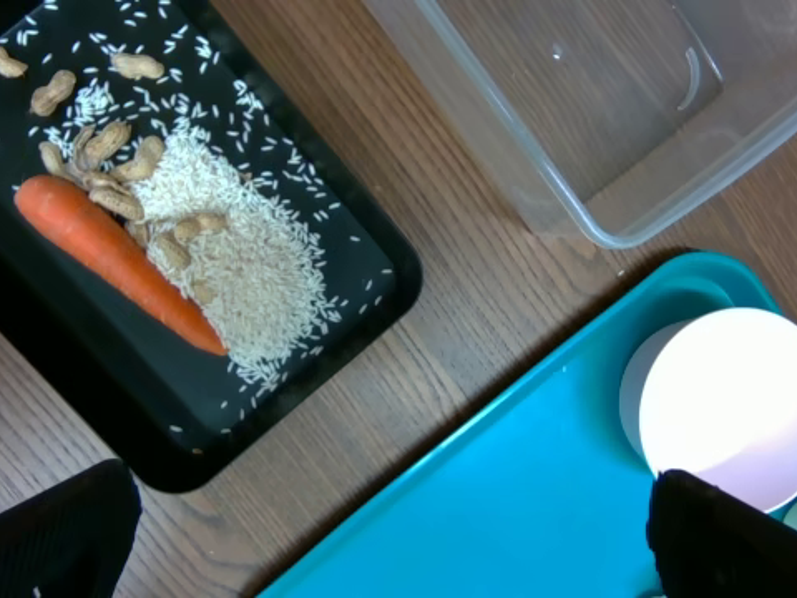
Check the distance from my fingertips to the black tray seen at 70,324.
28.0 centimetres in a straight line.
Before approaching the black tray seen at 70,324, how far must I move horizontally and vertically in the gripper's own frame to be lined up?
Go 18.5 centimetres to the left and 7.5 centimetres down.
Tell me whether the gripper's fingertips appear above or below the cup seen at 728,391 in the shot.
In the shot, the gripper's fingertips are below the cup seen at 728,391.
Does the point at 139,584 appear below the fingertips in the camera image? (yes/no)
Yes.
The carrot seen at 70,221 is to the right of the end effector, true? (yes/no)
No.
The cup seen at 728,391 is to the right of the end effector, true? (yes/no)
Yes.
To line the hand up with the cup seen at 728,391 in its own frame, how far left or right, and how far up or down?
The in-plane displacement from the gripper axis to the cup seen at 728,391 amounts to 20.7 centimetres to the right and 12.5 centimetres down.
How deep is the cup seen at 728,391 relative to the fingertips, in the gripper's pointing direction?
About 20.3 centimetres.
